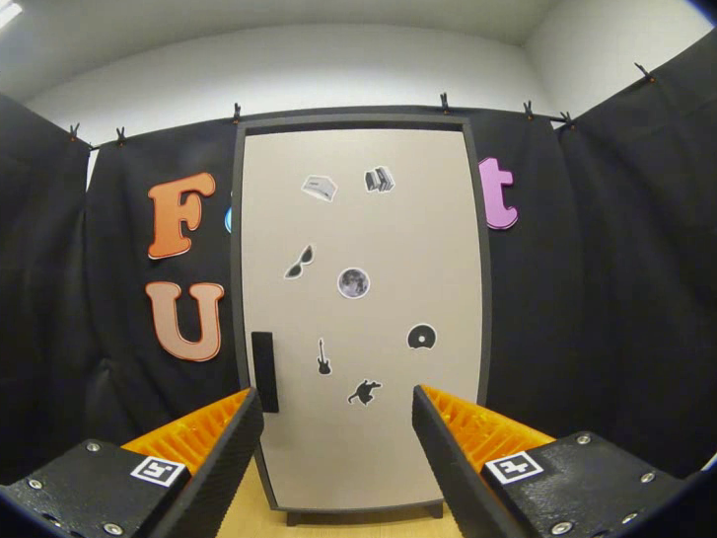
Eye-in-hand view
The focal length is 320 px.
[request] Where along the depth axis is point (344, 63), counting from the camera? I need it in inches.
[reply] 53.2 in
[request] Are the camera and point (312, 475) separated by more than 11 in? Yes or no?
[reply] yes
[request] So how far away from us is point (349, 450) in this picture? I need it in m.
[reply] 0.433 m
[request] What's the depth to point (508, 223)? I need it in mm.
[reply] 1024 mm
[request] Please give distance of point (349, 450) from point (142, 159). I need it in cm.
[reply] 127.6 cm
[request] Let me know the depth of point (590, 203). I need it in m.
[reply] 0.971 m
